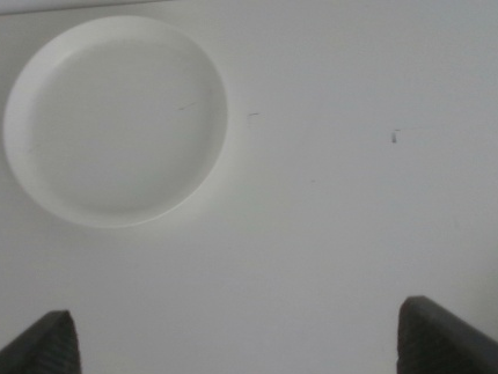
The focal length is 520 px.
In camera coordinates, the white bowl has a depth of 44.5 centimetres.
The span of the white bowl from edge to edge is 18.6 centimetres.
